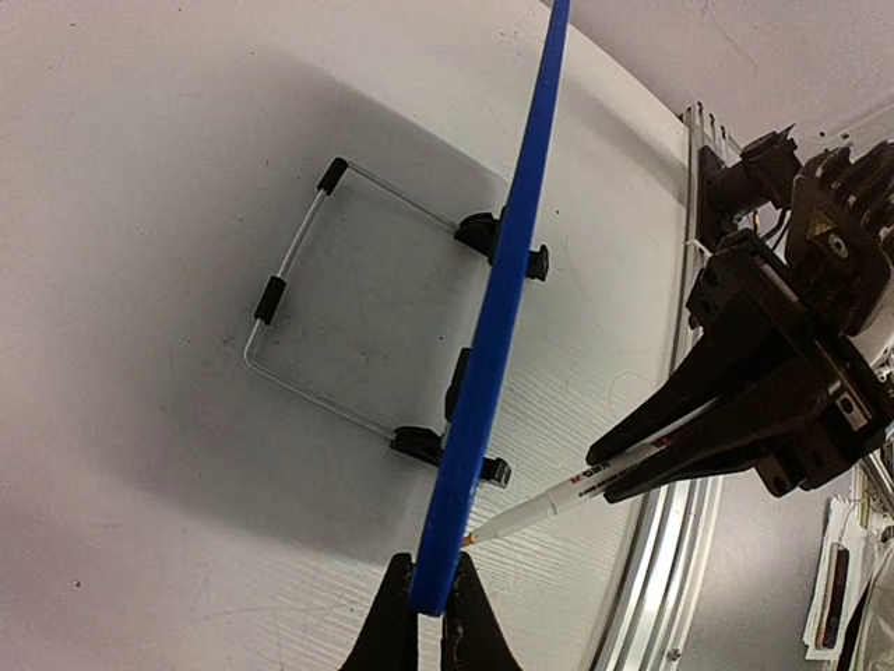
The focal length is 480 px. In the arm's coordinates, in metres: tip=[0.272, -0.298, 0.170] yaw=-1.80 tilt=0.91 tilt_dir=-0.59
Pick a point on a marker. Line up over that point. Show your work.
Marker: pixel (591, 482)
Where the gripper would land: (308, 530)
Error right in the image ≈ 0.066 m
Error up in the image ≈ 0.020 m
Image right, in the arm's axes = (cos(yaw), sin(yaw)) = (cos(-1.80), sin(-1.80)) = (-0.227, -0.974)
Image up, in the arm's axes = (-sin(yaw), cos(yaw)) = (0.974, -0.227)
Move = error right * image right + error up * image up = 0.066 * (-0.227, -0.974) + 0.020 * (0.974, -0.227) = (0.004, -0.069) m
Target = tip + move = (0.272, -0.298) + (0.004, -0.069) = (0.276, -0.367) m
Distance to move = sqrt(0.004^2 + (-0.069)^2) = 0.069 m
Already lined up (within 0.02 m)? 0.069 >= 0.02, so no
